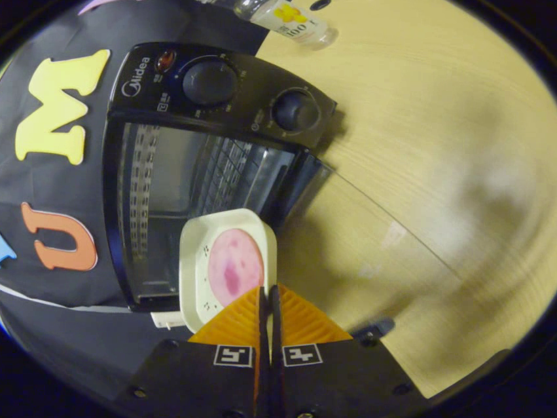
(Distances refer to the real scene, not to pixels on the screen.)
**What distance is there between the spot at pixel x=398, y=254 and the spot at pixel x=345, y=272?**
~6.1 centimeters.

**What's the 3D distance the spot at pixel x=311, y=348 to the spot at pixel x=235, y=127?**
~15.8 centimeters.

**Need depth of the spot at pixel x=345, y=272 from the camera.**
~18.9 centimeters.

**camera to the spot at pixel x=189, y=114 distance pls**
~11.7 centimeters.

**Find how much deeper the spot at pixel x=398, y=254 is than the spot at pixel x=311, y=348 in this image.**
~8.0 centimeters.

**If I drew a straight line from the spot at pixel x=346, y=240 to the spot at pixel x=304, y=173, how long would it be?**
~8.4 centimeters.

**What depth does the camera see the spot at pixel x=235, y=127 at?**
~14.1 centimeters.

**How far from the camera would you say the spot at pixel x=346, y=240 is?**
~18.8 centimeters.

